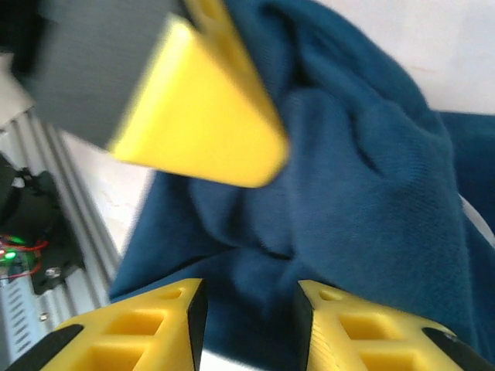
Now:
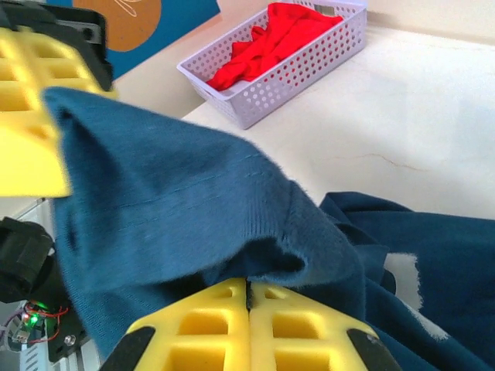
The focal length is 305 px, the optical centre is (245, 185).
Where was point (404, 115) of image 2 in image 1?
[413, 12]
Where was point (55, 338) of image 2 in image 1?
[37, 271]
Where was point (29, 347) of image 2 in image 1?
[9, 282]
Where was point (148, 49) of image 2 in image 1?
out of view
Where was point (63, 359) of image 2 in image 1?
[48, 291]
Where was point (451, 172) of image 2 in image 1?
[467, 71]
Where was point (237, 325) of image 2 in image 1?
on the gripper
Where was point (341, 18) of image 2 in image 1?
out of view
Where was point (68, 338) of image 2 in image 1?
[51, 271]
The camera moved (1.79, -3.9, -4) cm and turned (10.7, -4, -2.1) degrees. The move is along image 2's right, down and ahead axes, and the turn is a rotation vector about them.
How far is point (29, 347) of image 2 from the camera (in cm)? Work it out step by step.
Match in image 1: (9, 282)
Lens distortion: small
Without the rotation = (9, 282) rotated by (-10.7, 4, 2.1) degrees = (21, 333)
Parallax in y = 333 - 347 = -14 px
Pixels from centre = 333 - 185 = 148 px
Depth = (focal length * move down - pixels from centre * move ahead) / parallax = (305 * (-3.9) - 148 * (-4)) / (-14) = (-1189.5 - (-592)) / (-14) = -597.5 / (-14) = 42.7 cm
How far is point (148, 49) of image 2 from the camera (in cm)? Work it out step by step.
Match in image 1: out of view, so can't triangulate
Depth ≈ 63.8 cm
